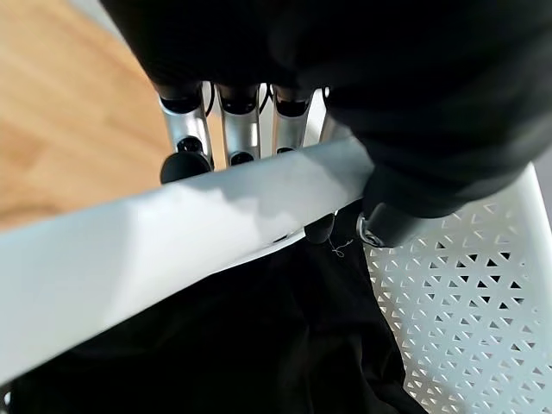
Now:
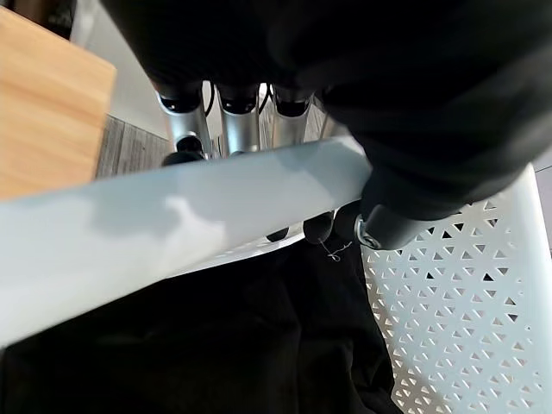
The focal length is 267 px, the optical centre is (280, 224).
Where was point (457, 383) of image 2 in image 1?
out of view
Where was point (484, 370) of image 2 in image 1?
out of view
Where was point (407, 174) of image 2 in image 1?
on the gripper
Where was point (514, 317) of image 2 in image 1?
out of view
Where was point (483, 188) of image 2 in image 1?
on the gripper
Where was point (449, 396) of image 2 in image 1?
out of view
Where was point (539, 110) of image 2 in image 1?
on the gripper
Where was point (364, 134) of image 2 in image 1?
on the gripper
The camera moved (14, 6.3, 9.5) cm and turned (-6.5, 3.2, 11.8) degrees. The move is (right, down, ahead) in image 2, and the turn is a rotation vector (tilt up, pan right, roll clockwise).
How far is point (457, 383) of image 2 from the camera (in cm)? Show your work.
Same point in image 1: out of view, so can't triangulate
Depth by eye ≈ 22.5 cm
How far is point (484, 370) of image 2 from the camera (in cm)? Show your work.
Same point in image 1: out of view, so can't triangulate
Depth by eye ≈ 20.8 cm
